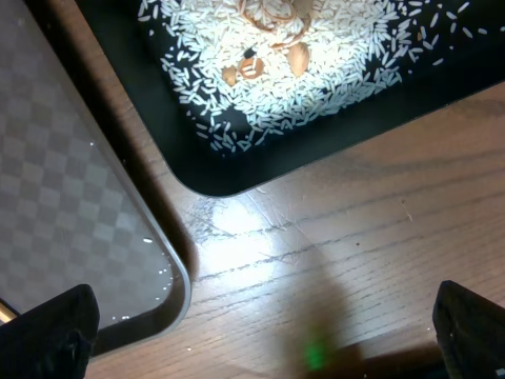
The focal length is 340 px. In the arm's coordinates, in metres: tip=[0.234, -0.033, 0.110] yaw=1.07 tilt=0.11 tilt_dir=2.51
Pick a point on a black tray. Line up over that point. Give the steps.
Black tray: pixel (485, 61)
Going straight down, the gripper lands at: (257, 180)
Gap right in the picture ≈ 0.120 m
Gap up in the picture ≈ 0.070 m
Picture right, in the arm's axes = (cos(yaw), sin(yaw)) = (cos(1.07), sin(1.07)) = (0.480, 0.877)
Picture up, in the arm's axes = (-sin(yaw), cos(yaw)) = (-0.877, 0.480)
Move = gap right × picture right + gap up × picture up = 0.120 × (0.480, 0.877) + 0.070 × (-0.877, 0.480) = (-0.004, 0.139) m
New position = tip + move = (0.234, -0.033) + (-0.004, 0.139) = (0.230, 0.106) m
Distance to move = √((-0.004)² + 0.139²) = 0.139 m
Lined up before moving (within 0.02 m)? 0.139 ≥ 0.02, so no
